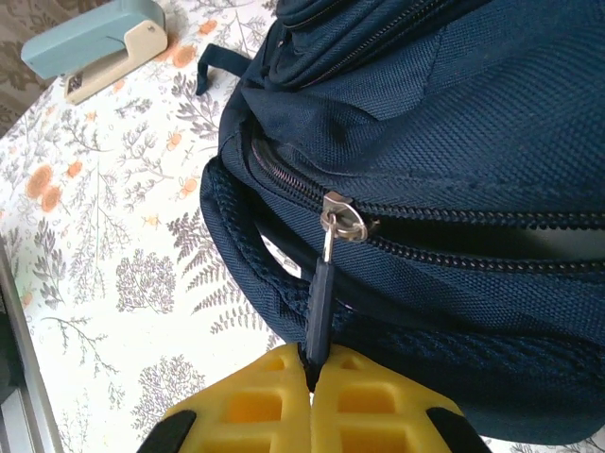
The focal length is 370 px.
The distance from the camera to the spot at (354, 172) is 9.4 centimetres.
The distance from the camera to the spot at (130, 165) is 34.6 centimetres.
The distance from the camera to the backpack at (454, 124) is 8.0 centimetres.
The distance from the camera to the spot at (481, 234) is 8.8 centimetres.
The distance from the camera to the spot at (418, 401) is 6.4 centimetres.
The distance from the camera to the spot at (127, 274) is 29.7 centimetres.
